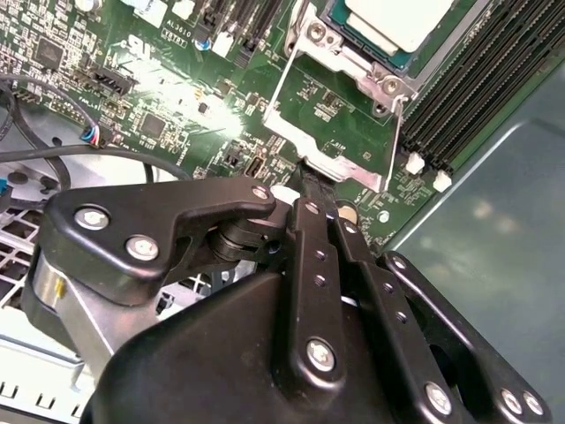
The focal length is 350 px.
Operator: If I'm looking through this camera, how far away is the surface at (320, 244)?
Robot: Approx. 10.0 cm
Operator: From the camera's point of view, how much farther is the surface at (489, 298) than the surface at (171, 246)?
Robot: Approx. 12.3 cm
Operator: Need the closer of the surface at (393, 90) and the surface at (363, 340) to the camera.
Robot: The surface at (363, 340)
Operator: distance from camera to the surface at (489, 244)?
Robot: Approx. 17.9 cm
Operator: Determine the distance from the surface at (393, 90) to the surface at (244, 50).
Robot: Approx. 7.6 cm
